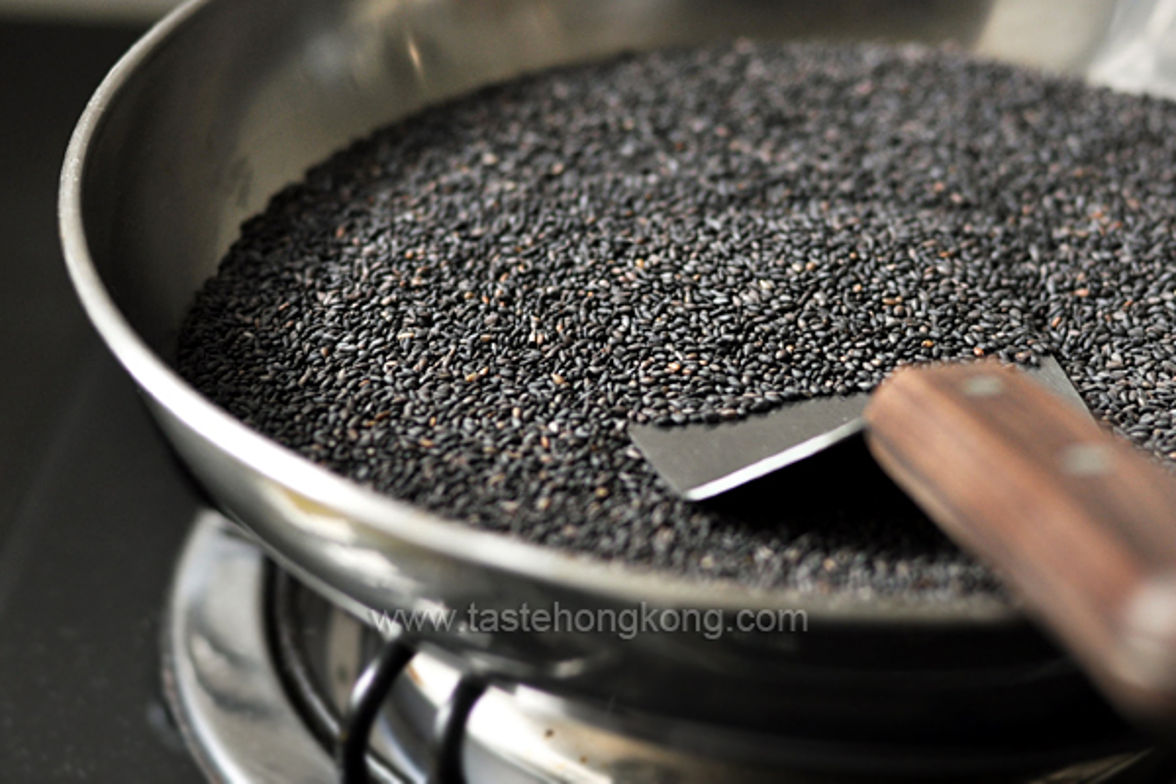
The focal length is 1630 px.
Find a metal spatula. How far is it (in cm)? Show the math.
Pixel: (771, 440)
Endpoints: (653, 463), (1065, 377)
Span in pixels = √((1065 − 653)² + (463 − 377)²) = 421 px
Actual span ≈ 8.6 cm
Distance = focal length × actual span / span in pixels = 1630 × 8.6 / 421 = 33.3 cm
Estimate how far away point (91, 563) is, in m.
0.398
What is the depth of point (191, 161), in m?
0.404
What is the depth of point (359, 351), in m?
0.359
